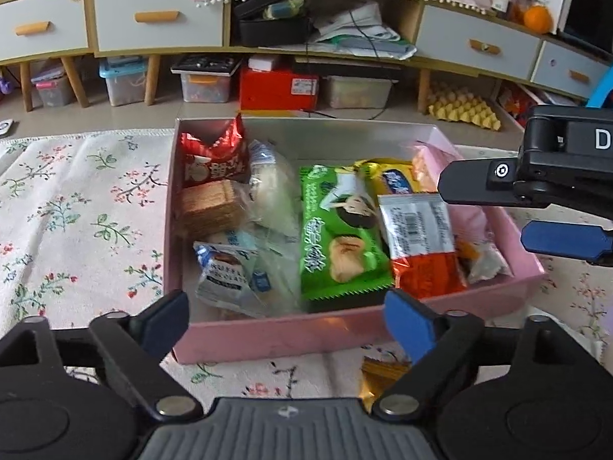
If we want the green packet at pixel <344, 259> and the red crinkled packet at pixel <226, 160> less likely to touch, which way should the green packet at pixel <344, 259> be nudged sideways in the picture, right or left?
Right
Copying the photo's arrangement of the red crinkled packet at pixel <226, 160> and the green packet at pixel <344, 259> onto a shelf, which side would the red crinkled packet at pixel <226, 160> occupy, right or left?
Left
If the robot collected items in top-down order as shown in the photo, which of the red crinkled packet at pixel <226, 160> or the green packet at pixel <344, 259> would be collected later?
The green packet
With y measured upward from the image's bottom edge, is the y of the green packet at pixel <344, 259> less than the y of the red crinkled packet at pixel <226, 160>?
Yes
